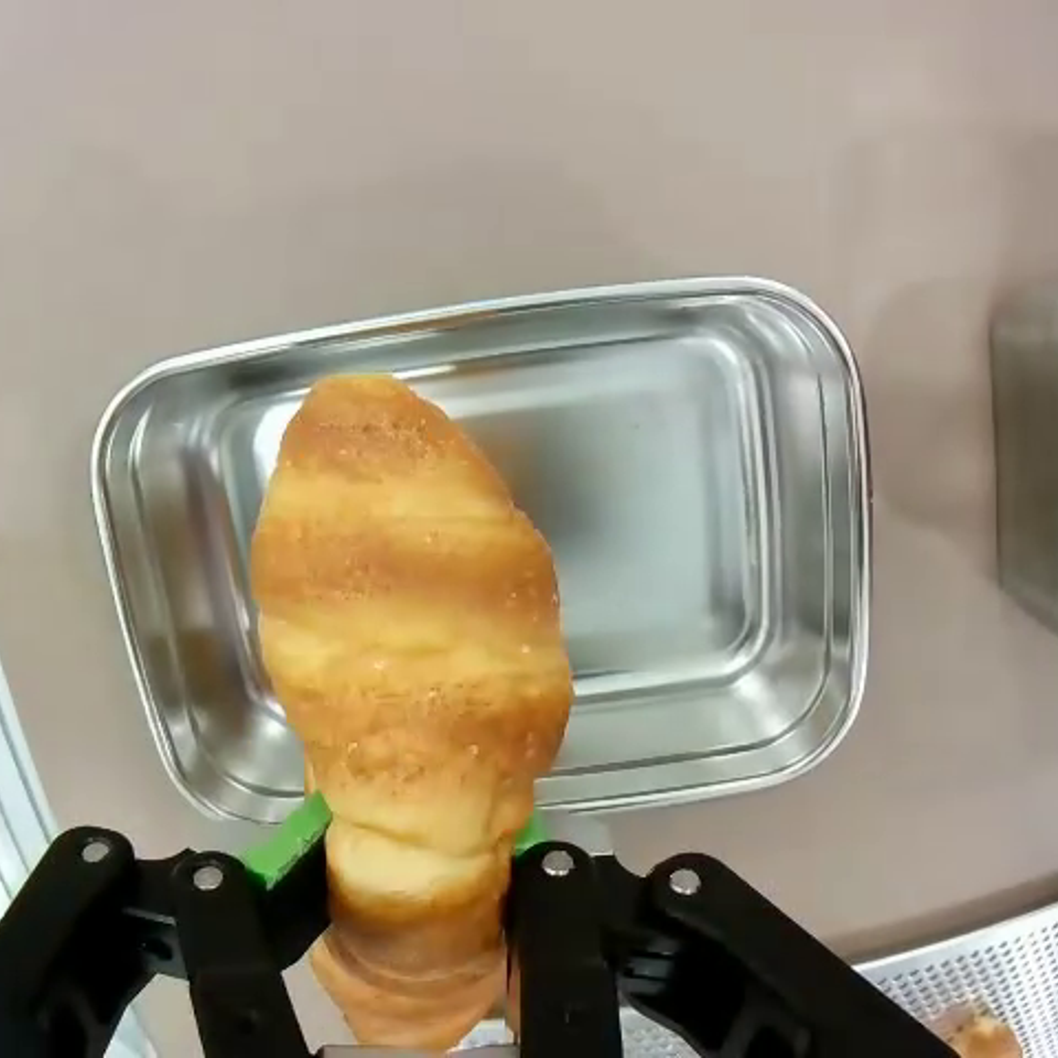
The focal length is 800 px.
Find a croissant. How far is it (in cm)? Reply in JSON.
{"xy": [408, 640], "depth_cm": 10.6}
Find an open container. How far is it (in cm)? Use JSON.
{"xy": [691, 505], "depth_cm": 22.7}
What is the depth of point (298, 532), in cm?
10.9
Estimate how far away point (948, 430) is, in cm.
21.5
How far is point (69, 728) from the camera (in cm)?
26.9
